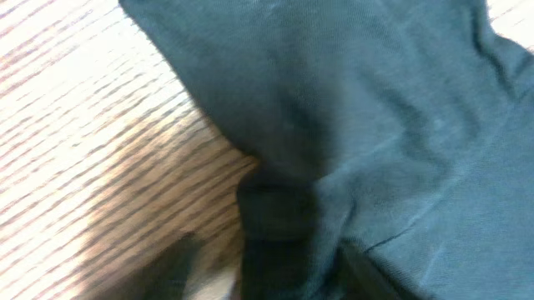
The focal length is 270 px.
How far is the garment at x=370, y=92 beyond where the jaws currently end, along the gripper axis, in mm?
26mm ahead.

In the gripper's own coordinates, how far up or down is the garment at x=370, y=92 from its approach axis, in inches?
Shift 1.9in up.

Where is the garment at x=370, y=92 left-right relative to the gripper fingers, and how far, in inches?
1.5in to the right, approximately.

